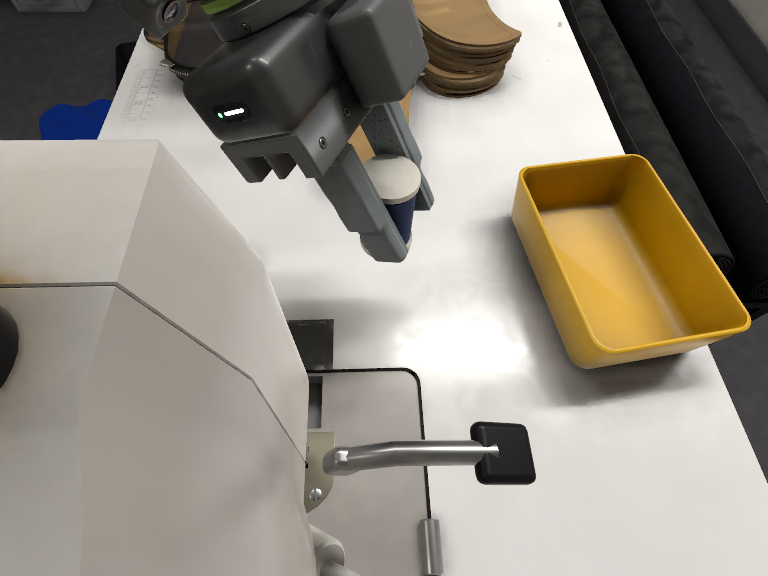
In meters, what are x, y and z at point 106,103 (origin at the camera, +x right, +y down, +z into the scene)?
(-0.981, -0.652, 1.546)

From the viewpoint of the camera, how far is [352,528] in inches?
10.34

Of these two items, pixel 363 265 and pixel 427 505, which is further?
pixel 363 265

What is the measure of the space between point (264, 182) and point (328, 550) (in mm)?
311

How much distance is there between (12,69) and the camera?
1657mm

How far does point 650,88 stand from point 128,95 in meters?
1.08

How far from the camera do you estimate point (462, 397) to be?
0.30 metres

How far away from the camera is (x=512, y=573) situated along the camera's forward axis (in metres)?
0.25

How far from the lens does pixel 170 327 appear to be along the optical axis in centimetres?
6.7

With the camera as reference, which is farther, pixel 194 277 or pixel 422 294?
pixel 422 294

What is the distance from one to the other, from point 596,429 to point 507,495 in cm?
7.7

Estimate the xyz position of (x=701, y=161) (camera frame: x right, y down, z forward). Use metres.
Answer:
(0.633, -0.252, 0.872)

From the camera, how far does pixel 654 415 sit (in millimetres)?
300

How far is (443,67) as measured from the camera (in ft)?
1.48

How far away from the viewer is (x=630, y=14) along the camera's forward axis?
1.10 m

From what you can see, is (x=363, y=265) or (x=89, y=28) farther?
(x=89, y=28)

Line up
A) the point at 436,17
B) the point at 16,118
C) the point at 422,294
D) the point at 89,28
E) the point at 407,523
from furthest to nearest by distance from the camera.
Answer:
the point at 89,28 → the point at 16,118 → the point at 436,17 → the point at 422,294 → the point at 407,523

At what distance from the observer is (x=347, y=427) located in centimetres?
29.2

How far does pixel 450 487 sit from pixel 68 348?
26.4 centimetres

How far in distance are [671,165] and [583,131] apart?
0.49 metres

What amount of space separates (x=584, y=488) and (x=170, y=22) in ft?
1.17

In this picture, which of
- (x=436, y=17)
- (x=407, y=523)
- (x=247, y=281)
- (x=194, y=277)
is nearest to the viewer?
(x=194, y=277)

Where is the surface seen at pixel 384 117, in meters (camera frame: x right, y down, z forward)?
(0.000, -0.089, 0.229)
